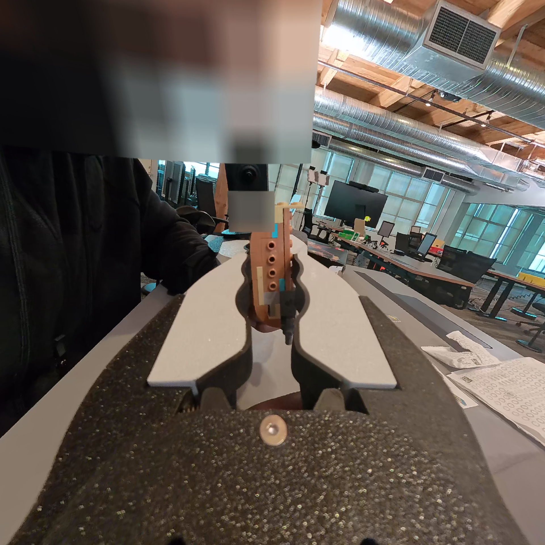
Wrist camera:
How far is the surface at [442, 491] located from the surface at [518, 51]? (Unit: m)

It comes to 4.66 m.

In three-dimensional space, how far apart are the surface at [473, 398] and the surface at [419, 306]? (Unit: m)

I'd say 0.37 m.

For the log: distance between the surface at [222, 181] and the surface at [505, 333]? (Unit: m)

approx 4.58 m

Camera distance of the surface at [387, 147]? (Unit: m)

Looks like 4.97 m.

